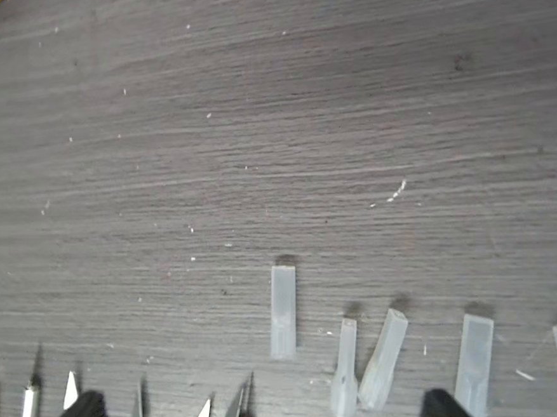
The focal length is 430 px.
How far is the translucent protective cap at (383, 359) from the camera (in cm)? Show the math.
Actual span ≈ 4.9 cm
Endpoints: (367, 409), (400, 312)
Span in the image = sqrt((400 - 367)^2 + (409 - 312)^2) = 102 px
Depth = focal length * actual span / span in the image = 430 * 4.9 / 102 = 20.7 cm
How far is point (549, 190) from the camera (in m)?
0.18
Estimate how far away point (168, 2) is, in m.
0.24
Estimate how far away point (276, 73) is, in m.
0.22
